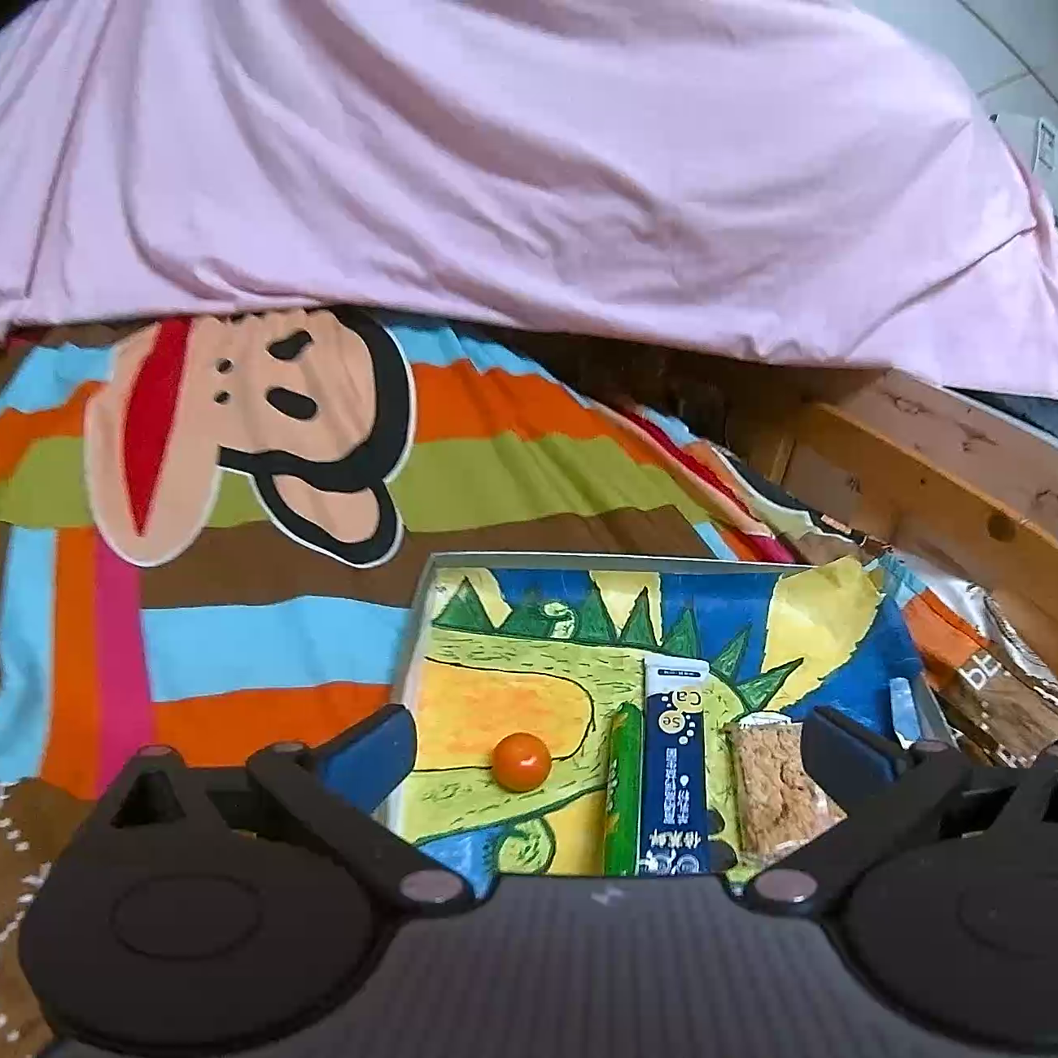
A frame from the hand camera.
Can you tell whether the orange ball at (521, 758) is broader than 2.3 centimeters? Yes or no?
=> yes
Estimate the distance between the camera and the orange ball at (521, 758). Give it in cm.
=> 33.0 centimeters
